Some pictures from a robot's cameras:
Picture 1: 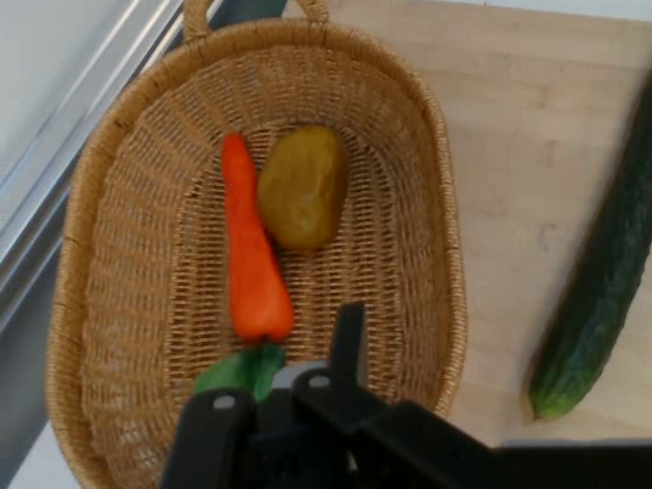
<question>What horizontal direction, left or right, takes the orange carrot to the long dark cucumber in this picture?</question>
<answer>Right</answer>
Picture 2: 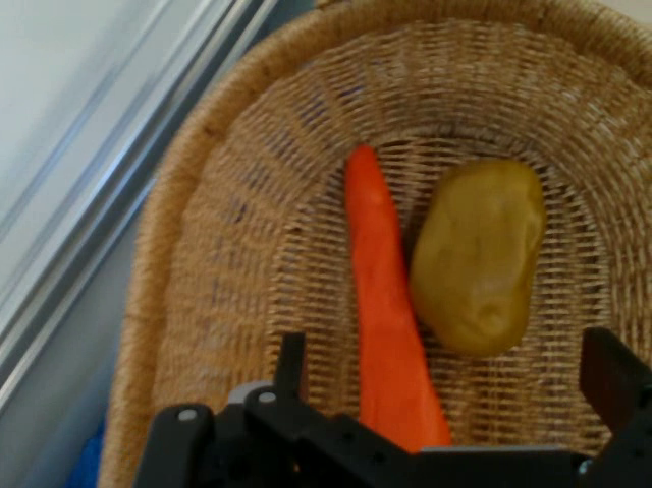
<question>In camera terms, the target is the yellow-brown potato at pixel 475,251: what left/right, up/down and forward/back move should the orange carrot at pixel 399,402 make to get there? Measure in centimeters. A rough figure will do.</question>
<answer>Right 3 cm, up 7 cm, back 0 cm</answer>
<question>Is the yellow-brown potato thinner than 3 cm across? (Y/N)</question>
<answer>N</answer>
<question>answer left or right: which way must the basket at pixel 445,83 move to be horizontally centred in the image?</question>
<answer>Left</answer>
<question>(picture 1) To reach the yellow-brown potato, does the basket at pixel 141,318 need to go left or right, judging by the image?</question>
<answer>Right</answer>
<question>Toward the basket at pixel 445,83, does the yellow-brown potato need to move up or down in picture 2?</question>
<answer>Up</answer>
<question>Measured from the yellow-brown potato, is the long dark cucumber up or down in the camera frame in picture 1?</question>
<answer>Down</answer>
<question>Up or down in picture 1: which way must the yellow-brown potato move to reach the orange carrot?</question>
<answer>Down</answer>
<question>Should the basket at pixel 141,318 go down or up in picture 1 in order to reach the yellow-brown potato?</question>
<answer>Up</answer>
